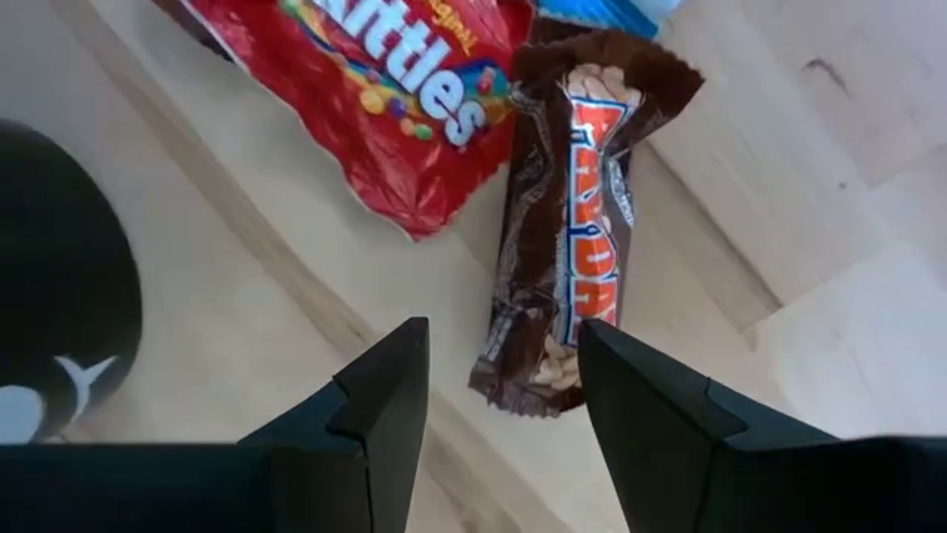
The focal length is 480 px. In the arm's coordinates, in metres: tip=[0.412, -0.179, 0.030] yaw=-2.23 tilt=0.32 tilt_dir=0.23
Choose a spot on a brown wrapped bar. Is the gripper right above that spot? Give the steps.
Brown wrapped bar: pixel (570, 245)
Where the gripper would land: (522, 337)
Gap right in the picture ≈ 0.011 m
Gap up in the picture ≈ 0.023 m
Picture right, in the arm's axes = (cos(yaw), sin(yaw)) = (cos(-2.23), sin(-2.23)) = (-0.612, -0.790)
Picture up, in the arm's axes = (-sin(yaw), cos(yaw)) = (0.790, -0.612)
Move = gap right × picture right + gap up × picture up = 0.011 × (-0.612, -0.790) + 0.023 × (0.790, -0.612) = (0.011, -0.023) m
New position = tip + move = (0.412, -0.179) + (0.011, -0.023) = (0.423, -0.202) m
Length of the move = √(0.011² + (-0.023)²) = 0.025 m
Lined up (within 0.02 m)? 0.025 ≥ 0.02, so no
